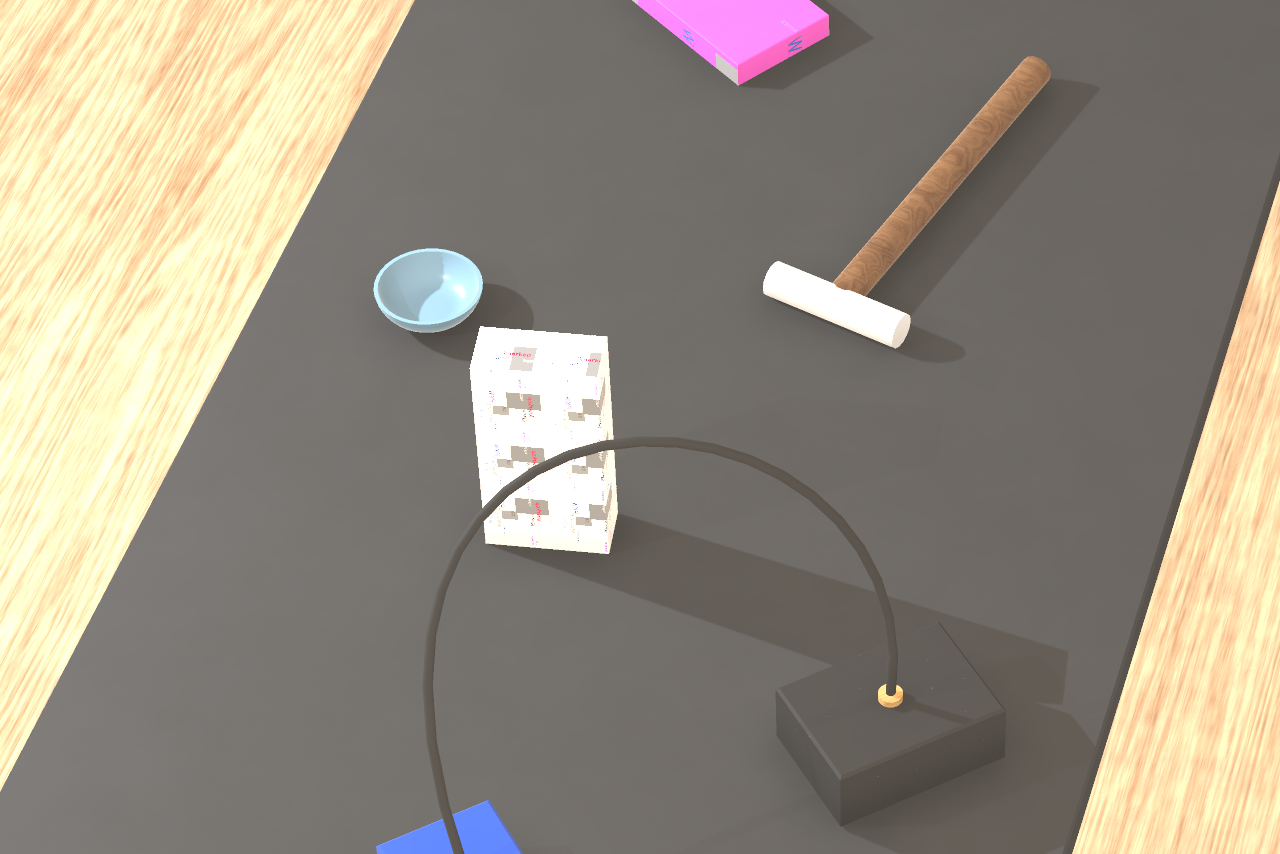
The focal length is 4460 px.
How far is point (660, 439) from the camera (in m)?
2.80
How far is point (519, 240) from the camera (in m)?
3.35
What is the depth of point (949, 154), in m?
3.36
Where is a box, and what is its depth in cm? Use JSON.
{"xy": [538, 422], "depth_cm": 303.5}
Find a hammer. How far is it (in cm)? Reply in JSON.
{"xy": [906, 222], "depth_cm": 331.0}
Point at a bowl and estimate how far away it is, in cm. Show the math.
Location: (428, 289)
Edges: (374, 291), (481, 291)
Span in the image = 481 - 374 = 107 px
True span ≈ 7.9 cm
Distance = focal length * true span / span in the image = 4460 * 7.9 / 107 = 329.3 cm
